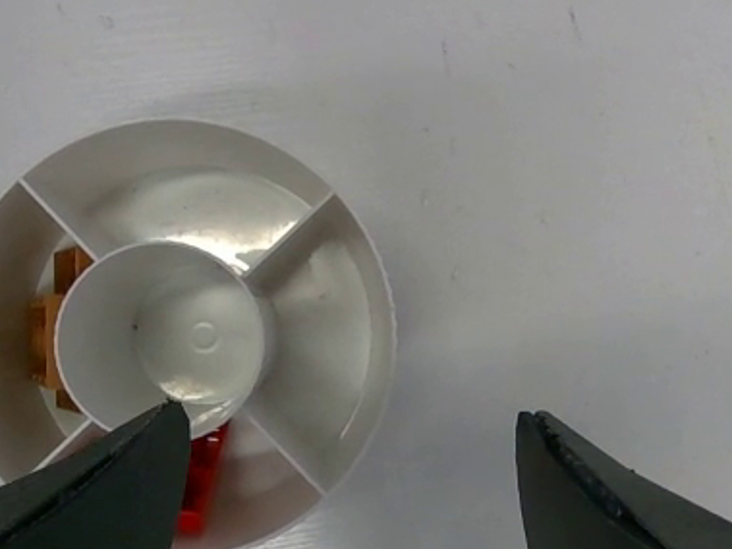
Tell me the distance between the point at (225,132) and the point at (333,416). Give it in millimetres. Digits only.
130
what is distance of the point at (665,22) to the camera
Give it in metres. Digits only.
0.367
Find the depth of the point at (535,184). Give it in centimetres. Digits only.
35.8
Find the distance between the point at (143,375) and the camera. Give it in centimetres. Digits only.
30.5
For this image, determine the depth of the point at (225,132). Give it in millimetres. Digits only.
264
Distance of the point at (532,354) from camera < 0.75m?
Yes.
